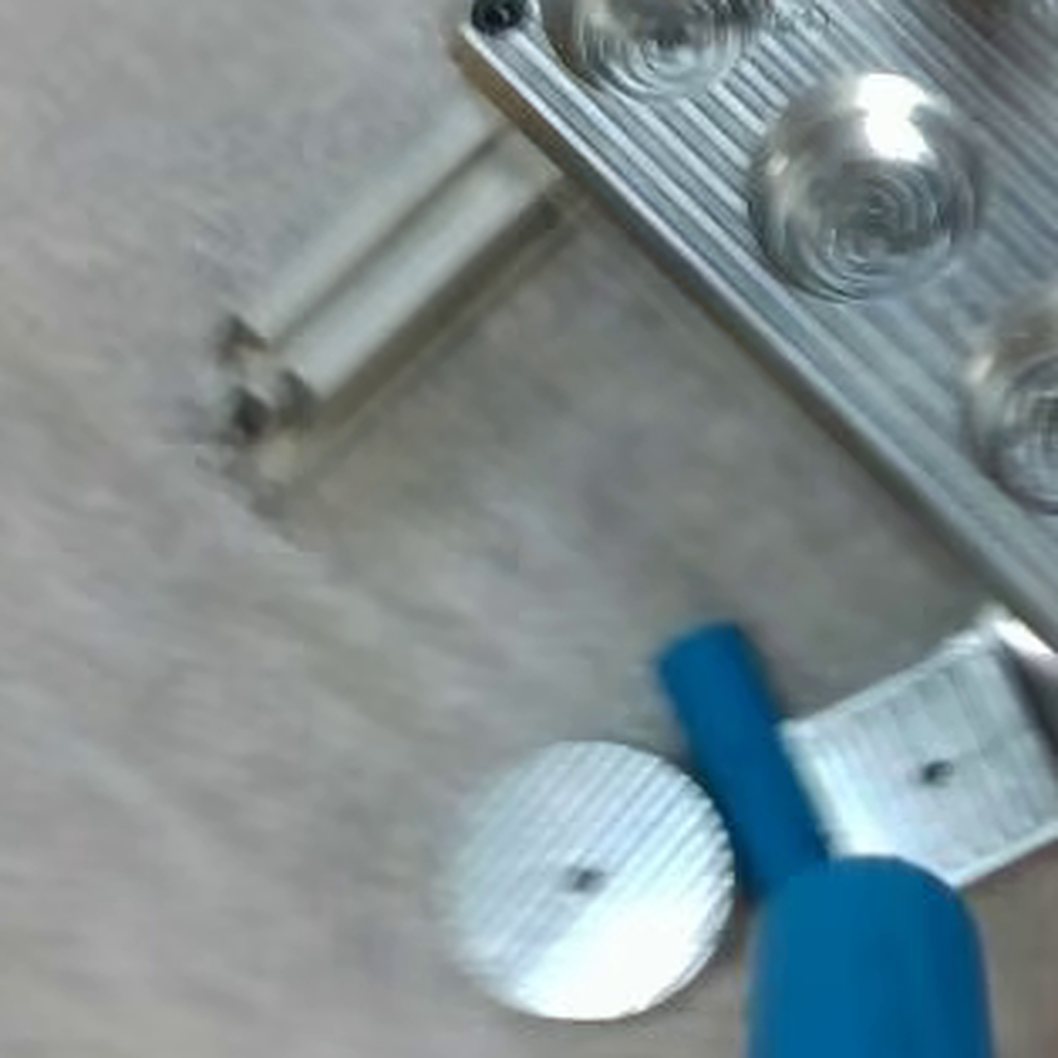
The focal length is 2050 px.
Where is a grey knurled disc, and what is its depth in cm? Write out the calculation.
Pixel: (587, 867)
Edge pixels: (449, 881), (732, 881)
Size in the image = 732 − 449 = 283 px
Physical size ≈ 5.0 cm
Depth = focal length × physical size / size in the image = 2050 × 5.0 / 283 = 36.2 cm
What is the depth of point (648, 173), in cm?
35.0
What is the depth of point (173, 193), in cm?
42.1
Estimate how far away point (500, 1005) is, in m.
0.386
